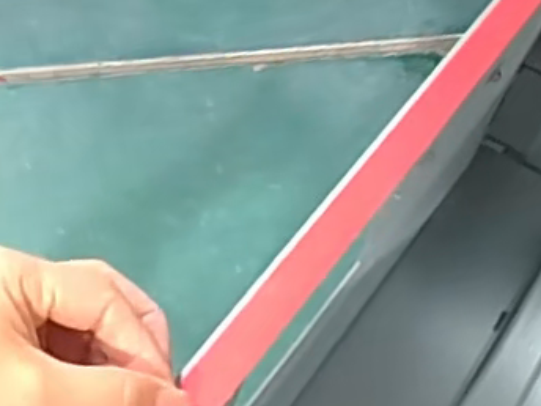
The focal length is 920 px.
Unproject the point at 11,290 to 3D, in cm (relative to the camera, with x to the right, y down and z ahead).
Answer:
(-7.6, 2.6, 26.6)

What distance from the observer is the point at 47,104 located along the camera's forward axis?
2.546 feet

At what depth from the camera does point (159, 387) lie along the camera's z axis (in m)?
0.28

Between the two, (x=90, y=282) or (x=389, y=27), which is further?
(x=389, y=27)

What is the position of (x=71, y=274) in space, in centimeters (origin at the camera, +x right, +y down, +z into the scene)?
(-6.1, 2.2, 27.9)

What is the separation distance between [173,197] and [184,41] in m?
0.20

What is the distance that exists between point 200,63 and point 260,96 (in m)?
0.07

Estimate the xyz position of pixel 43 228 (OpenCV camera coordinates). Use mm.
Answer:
(-175, 20, 701)

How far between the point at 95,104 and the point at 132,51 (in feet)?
0.31

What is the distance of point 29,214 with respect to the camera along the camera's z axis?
0.71 metres

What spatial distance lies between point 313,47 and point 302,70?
39mm

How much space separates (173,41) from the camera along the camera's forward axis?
87.1 centimetres

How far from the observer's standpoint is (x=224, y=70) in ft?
2.77

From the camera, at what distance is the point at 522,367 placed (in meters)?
0.70

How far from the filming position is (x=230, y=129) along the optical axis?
800mm

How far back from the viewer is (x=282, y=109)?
82.3 centimetres

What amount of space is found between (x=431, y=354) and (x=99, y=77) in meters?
0.39

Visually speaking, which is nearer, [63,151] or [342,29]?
[63,151]

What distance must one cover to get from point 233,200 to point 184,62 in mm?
161

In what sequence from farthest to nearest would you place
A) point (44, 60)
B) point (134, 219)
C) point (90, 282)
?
1. point (44, 60)
2. point (134, 219)
3. point (90, 282)

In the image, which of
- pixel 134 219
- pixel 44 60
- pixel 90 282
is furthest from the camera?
pixel 44 60

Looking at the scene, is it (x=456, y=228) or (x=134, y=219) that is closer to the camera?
(x=134, y=219)

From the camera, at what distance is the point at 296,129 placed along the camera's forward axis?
0.81 meters
